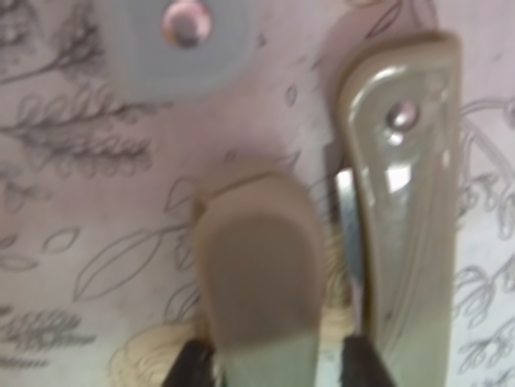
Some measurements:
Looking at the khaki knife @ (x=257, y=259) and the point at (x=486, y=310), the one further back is the point at (x=486, y=310).
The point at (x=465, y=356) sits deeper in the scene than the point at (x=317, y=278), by 43 mm.
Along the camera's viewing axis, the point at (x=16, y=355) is 94 mm out.
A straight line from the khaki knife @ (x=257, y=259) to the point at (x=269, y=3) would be 40 mm long.
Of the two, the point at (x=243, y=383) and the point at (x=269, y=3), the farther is the point at (x=243, y=383).
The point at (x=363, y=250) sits 89 mm from the camera.
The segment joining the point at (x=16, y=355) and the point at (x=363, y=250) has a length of 69 mm.
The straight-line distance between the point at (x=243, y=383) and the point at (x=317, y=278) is 28 mm.
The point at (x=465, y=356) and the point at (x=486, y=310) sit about 16 mm from each other.
